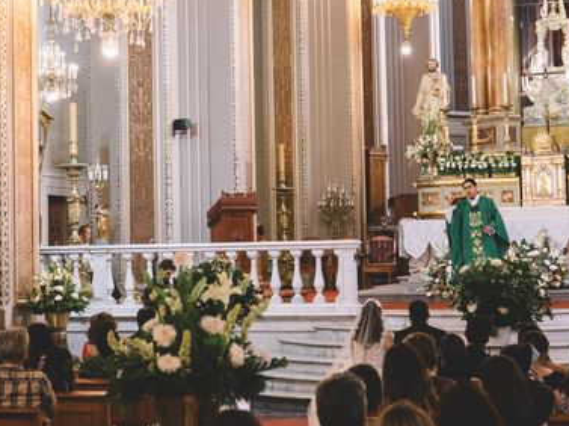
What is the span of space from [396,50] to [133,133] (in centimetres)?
1417

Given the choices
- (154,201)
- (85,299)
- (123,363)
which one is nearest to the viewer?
(123,363)

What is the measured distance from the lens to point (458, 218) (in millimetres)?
14370

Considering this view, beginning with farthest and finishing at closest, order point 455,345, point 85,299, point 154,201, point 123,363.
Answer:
1. point 154,201
2. point 85,299
3. point 455,345
4. point 123,363

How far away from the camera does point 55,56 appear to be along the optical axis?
23.9 metres

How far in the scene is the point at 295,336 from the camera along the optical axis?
14110 millimetres

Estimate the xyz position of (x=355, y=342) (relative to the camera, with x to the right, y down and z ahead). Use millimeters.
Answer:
(478, 870, 8792)

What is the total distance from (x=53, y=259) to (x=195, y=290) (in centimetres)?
948

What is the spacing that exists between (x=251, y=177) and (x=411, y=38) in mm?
11905

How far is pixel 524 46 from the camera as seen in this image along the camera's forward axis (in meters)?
33.3

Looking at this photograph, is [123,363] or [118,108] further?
[118,108]

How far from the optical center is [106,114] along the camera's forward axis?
17555 mm

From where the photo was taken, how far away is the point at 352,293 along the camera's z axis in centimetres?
1435

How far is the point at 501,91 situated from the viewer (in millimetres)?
23915

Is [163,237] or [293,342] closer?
[293,342]

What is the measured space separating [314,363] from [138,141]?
200 inches

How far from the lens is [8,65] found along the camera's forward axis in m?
12.3

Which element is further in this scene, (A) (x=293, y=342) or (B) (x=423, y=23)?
(B) (x=423, y=23)

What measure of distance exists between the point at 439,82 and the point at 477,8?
166cm

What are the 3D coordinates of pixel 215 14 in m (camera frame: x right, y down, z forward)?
(-1.01, -2.90, 18.79)

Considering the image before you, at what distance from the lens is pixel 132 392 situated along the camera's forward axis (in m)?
5.40

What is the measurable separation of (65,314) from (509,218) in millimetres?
9115

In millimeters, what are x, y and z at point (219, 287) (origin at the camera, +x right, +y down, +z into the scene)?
(-276, 318, 5518)
